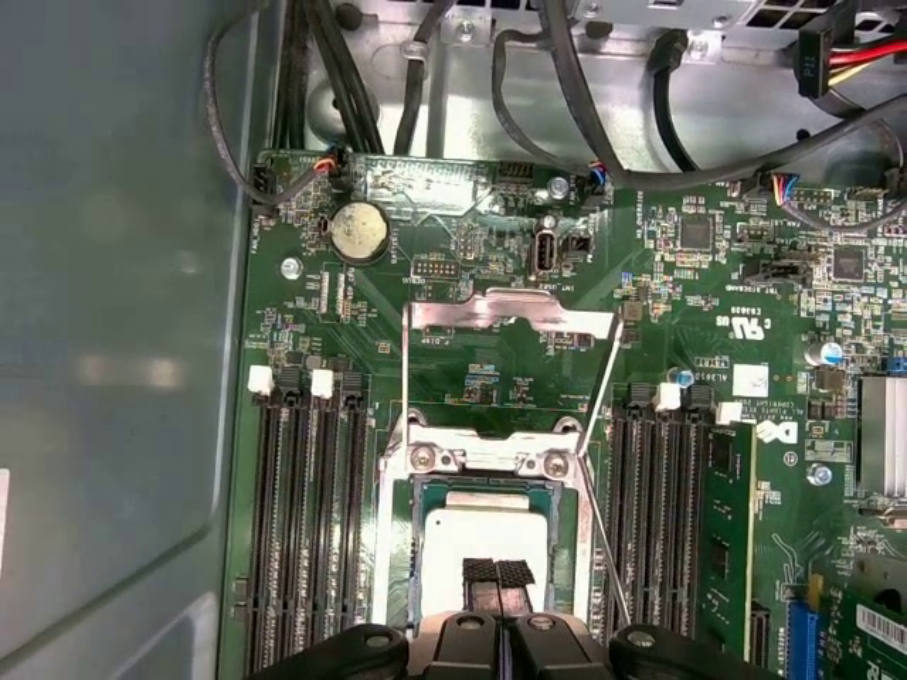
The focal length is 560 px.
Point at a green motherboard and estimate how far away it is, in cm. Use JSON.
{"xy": [734, 496], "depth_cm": 17.7}
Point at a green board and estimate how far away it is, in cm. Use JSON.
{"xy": [666, 254], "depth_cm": 20.6}
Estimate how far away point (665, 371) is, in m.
0.203
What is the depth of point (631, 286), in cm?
20.5
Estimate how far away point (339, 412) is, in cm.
19.6
